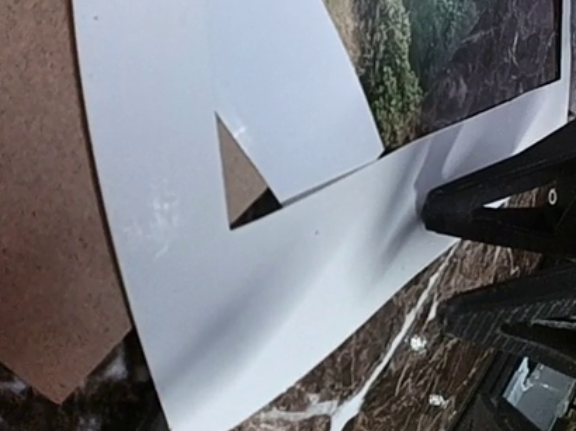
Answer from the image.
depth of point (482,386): 268 mm.
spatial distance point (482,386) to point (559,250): 136 mm.
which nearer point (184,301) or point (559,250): Point (184,301).
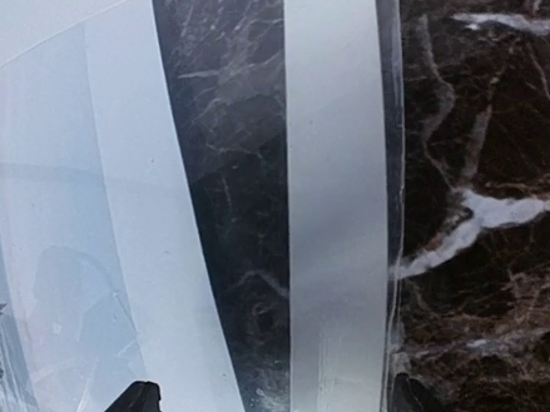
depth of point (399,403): 93 mm.
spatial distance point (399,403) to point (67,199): 141 mm.
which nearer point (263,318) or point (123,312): Point (263,318).
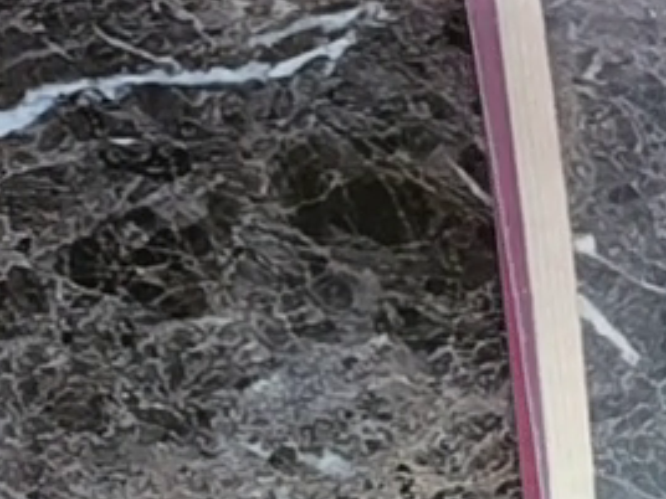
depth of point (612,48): 256 mm.
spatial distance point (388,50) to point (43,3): 99 mm.
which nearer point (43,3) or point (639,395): Point (43,3).
